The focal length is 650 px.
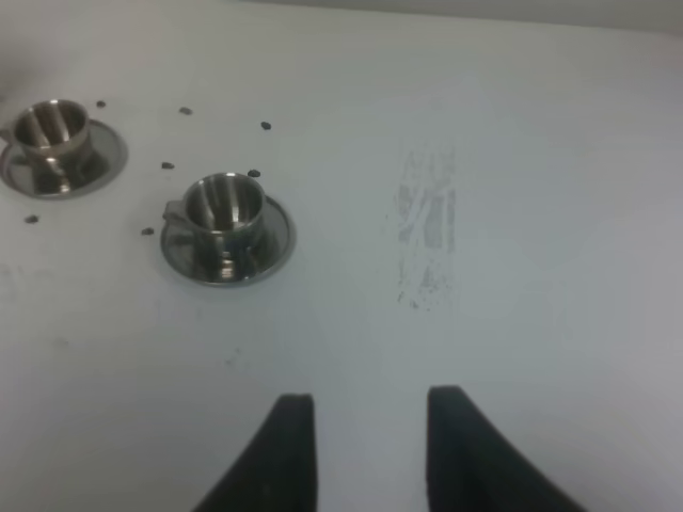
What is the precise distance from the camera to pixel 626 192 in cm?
52.9

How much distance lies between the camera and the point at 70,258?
47.2 cm

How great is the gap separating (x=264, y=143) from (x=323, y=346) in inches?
8.42

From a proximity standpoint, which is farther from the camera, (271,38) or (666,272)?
(271,38)

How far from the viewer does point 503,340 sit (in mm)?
433

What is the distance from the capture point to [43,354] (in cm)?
41.8

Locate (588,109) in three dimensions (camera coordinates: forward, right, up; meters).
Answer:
(0.600, 0.223, 0.136)

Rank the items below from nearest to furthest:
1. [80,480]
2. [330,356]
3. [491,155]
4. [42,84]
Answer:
[80,480]
[330,356]
[491,155]
[42,84]

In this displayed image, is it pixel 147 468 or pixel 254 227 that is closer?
pixel 147 468

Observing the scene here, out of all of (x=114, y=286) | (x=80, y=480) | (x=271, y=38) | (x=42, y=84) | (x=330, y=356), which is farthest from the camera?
(x=271, y=38)

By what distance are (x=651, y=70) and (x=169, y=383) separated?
1.768ft

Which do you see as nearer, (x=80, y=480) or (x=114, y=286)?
(x=80, y=480)

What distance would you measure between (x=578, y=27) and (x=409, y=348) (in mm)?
449

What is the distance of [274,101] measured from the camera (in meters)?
0.599

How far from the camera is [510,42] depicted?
26.40 inches

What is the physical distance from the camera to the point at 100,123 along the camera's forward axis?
1.873 ft

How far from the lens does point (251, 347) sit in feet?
1.397

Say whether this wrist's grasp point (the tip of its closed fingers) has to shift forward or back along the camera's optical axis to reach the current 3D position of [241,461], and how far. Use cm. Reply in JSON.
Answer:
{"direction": "back", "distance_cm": 2.8}

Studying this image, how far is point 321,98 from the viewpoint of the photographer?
603mm

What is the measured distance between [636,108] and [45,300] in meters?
0.524

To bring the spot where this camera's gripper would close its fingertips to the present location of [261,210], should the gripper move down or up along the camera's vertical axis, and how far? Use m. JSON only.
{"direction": "up", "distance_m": 0.063}

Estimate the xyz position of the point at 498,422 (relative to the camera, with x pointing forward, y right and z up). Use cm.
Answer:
(39.5, 9.3, -10.0)

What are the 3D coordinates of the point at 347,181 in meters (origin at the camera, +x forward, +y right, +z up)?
(0.531, 0.003, 0.062)

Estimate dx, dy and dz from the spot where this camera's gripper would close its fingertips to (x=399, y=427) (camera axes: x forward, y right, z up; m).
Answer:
(0.271, 0.031, -0.072)

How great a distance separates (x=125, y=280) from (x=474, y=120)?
0.330 meters

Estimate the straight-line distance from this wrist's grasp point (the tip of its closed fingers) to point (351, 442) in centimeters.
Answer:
27.6

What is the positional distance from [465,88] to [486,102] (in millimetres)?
28
